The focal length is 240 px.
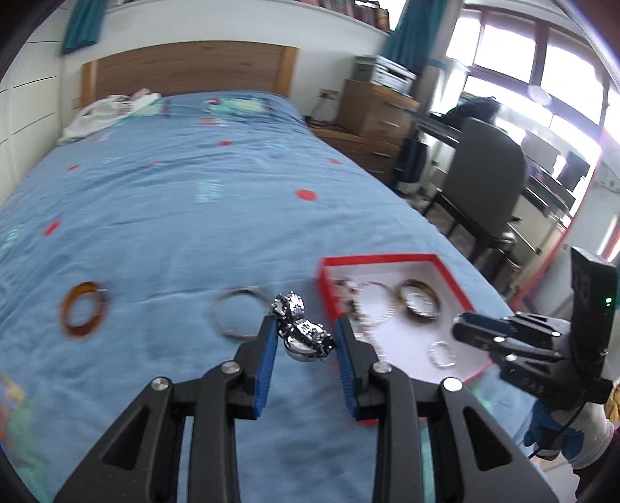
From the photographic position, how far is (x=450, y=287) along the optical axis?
12.53 inches

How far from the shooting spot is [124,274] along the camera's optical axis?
0.242 meters

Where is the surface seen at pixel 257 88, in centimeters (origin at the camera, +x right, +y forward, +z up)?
(-34.4, 130.4, 118.7)

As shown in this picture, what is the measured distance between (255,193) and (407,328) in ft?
1.197

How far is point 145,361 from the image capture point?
183mm

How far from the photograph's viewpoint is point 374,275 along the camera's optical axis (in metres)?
0.340

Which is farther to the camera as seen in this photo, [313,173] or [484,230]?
[484,230]

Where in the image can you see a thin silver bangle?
(238,313)

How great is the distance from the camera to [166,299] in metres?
0.237

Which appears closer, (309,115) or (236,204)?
(236,204)

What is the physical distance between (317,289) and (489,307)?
328 millimetres

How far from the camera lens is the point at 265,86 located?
1312mm

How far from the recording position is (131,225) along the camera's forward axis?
305 millimetres

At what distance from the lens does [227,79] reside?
1.180 m

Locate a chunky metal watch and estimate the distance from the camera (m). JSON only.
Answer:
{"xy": [302, 333], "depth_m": 0.112}

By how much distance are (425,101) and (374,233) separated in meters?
1.801

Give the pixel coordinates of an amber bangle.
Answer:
[83,315]

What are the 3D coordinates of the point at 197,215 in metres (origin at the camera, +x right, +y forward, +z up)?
(-0.183, 0.362, 0.076)

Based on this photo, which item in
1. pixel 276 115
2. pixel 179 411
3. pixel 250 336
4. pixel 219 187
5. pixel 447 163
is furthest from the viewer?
pixel 447 163

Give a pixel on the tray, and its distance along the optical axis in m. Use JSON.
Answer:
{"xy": [372, 260], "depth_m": 0.324}

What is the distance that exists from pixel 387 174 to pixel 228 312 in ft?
6.301
